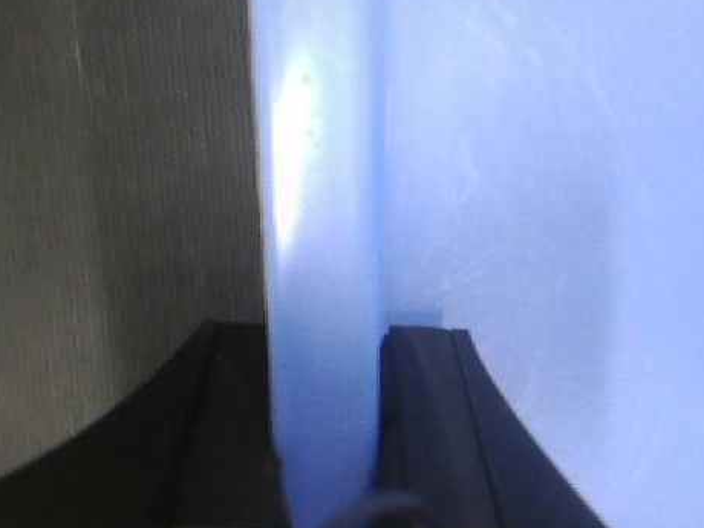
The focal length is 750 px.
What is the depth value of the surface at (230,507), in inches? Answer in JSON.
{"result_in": 3.0}
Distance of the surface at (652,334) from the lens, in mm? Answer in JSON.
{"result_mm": 153}
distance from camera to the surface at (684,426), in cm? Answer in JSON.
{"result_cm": 15.7}
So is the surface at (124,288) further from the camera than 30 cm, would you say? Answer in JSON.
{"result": false}
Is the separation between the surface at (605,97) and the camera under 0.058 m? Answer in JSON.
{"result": false}
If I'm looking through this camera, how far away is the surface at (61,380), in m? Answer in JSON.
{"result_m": 0.231}
